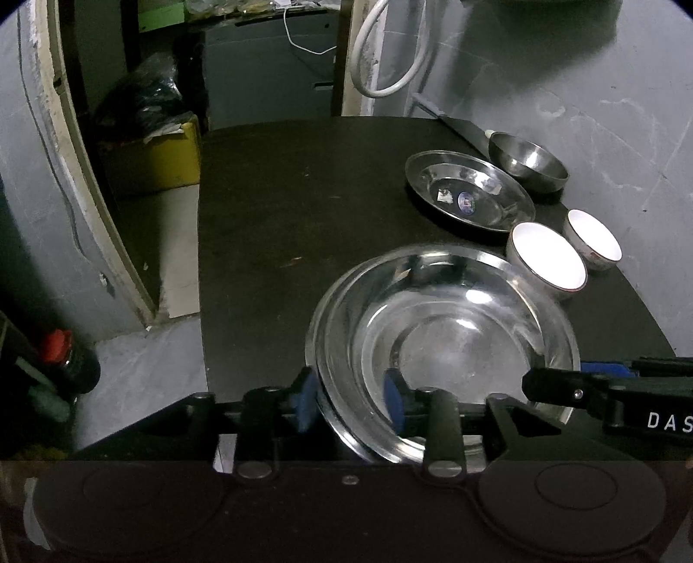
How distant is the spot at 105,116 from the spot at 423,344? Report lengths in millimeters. 1732 millimeters.
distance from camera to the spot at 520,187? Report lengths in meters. 0.35 meters.
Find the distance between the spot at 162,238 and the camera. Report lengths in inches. 50 inches.
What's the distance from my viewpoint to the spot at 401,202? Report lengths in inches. 13 inches.
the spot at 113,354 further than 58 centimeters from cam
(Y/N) Y.
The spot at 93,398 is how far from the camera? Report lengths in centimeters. 82 centimeters.
